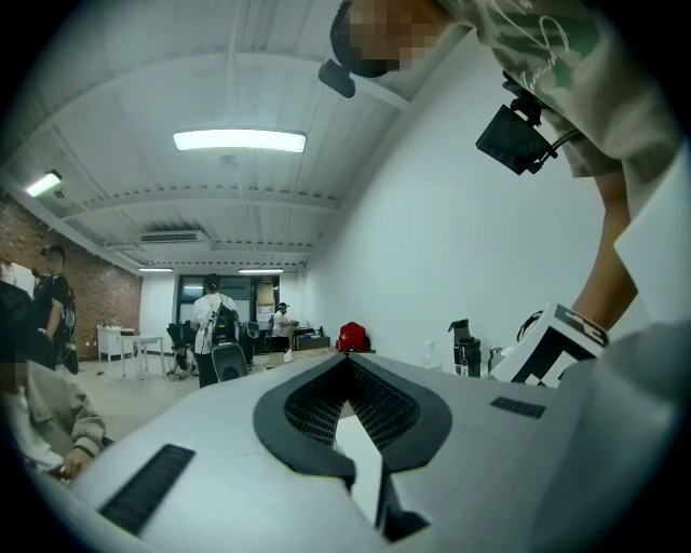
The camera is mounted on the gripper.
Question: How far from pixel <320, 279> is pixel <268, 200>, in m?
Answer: 1.845m.

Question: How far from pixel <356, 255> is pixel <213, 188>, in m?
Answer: 2.292m.

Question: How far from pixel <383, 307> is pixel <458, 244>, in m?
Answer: 0.840m.

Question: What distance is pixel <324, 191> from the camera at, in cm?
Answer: 238.6cm.

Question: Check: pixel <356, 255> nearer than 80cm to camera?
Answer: Nope.

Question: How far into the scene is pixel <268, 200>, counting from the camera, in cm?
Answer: 214.6cm.

